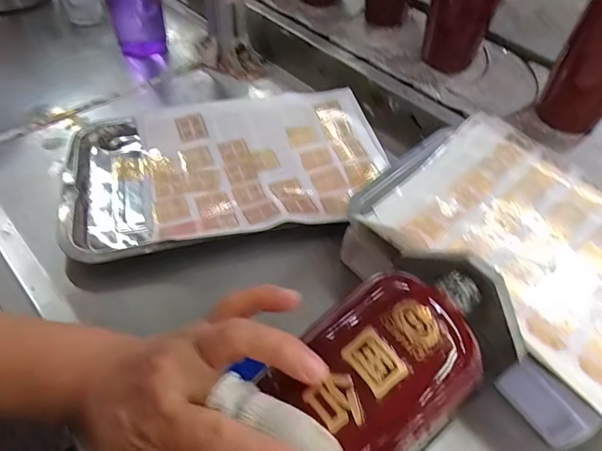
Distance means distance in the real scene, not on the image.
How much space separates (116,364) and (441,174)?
326 mm

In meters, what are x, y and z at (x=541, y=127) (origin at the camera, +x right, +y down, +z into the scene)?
(0.293, -0.120, 0.520)

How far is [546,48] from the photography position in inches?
25.32

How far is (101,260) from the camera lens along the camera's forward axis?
1.235 ft

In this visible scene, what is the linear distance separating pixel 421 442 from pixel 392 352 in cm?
5.7

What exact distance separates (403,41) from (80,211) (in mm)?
495

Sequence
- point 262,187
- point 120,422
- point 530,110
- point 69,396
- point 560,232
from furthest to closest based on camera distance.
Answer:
point 530,110 → point 262,187 → point 560,232 → point 69,396 → point 120,422

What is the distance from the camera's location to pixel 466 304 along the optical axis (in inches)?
10.06

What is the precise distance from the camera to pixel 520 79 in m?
0.577

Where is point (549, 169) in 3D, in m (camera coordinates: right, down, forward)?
(0.246, -0.055, 0.423)

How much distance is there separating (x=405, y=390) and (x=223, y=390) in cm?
9.4

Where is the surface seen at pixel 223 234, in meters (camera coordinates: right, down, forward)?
(-0.072, 0.008, 0.393)

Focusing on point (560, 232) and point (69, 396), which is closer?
point (69, 396)

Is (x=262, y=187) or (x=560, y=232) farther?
(x=262, y=187)

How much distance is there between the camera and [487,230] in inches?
14.96

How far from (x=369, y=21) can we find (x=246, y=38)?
7.94 inches

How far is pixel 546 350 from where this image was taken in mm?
300

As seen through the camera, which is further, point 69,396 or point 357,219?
point 357,219

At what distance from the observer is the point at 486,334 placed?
269 millimetres

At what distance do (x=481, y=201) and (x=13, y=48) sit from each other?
0.751 meters

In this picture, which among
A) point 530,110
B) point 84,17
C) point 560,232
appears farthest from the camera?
point 84,17

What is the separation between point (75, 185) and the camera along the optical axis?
1.428ft

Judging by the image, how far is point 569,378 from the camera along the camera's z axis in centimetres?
28.9
